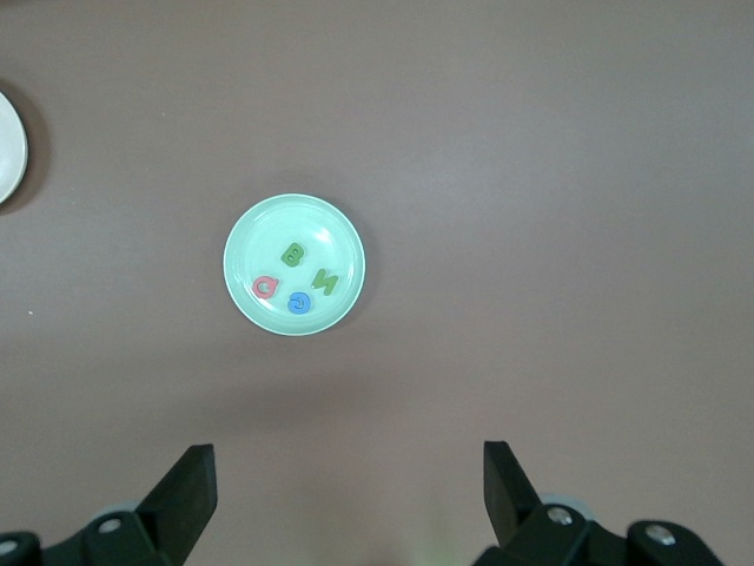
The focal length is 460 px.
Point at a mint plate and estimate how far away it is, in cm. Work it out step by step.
Location: (295, 215)
Edges: (223, 264), (365, 264)
Apparent size = 365 - 223 = 142 px
Physical size ≈ 20.0 cm
Distance from the camera = focal length · physical size / apparent size = 460 · 20.0 / 142 = 64.8 cm
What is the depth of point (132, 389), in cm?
67.9
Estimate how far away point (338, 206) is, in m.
0.654
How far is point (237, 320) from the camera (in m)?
0.668
